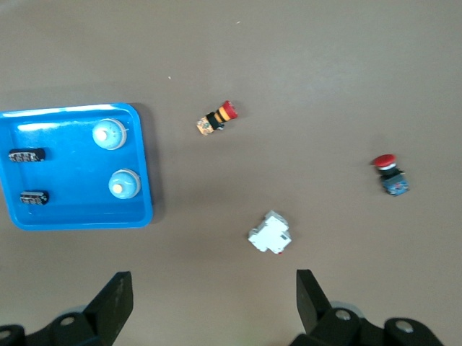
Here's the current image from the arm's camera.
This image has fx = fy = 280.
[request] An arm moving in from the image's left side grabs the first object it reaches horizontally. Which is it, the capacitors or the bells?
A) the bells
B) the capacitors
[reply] B) the capacitors
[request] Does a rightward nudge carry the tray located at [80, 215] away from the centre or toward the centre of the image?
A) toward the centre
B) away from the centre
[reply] A) toward the centre
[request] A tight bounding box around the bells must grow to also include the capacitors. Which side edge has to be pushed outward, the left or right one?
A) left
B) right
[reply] A) left
